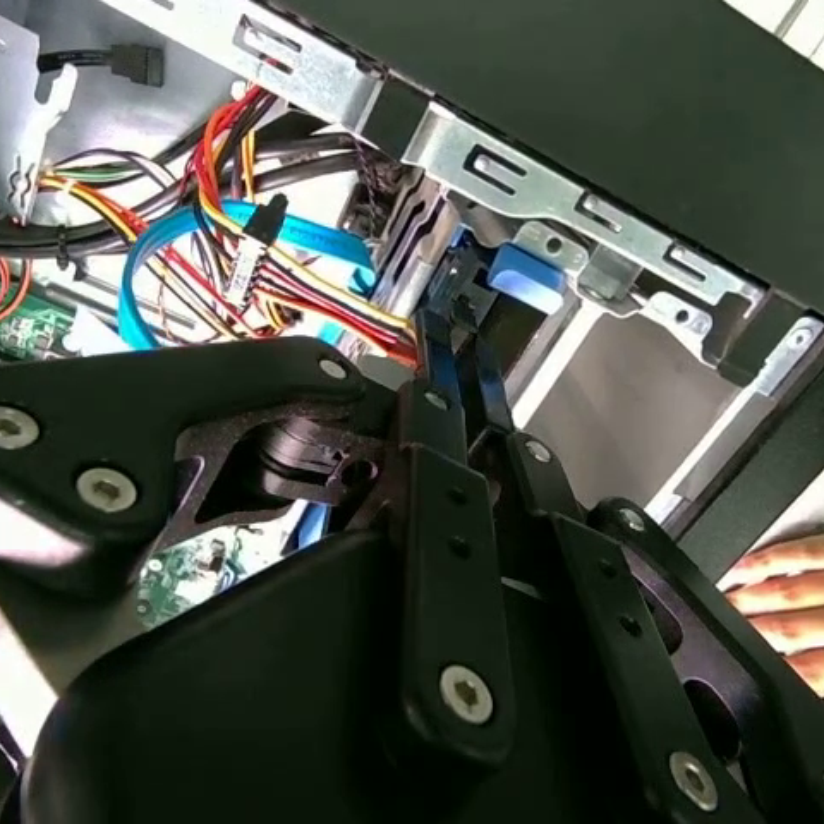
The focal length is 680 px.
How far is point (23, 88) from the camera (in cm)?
21.8
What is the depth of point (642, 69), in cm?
11.9
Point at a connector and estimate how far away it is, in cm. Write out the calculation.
Location: (139, 64)
Edge pixels: (108, 61), (163, 68)
Apparent size = √((163 − 108)² + (68 − 61)²) = 55 px
Real size ≈ 2.0 cm
Depth = focal length × real size / apparent size = 680 × 2.0 / 55 = 24.7 cm
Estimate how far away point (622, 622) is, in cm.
8.6
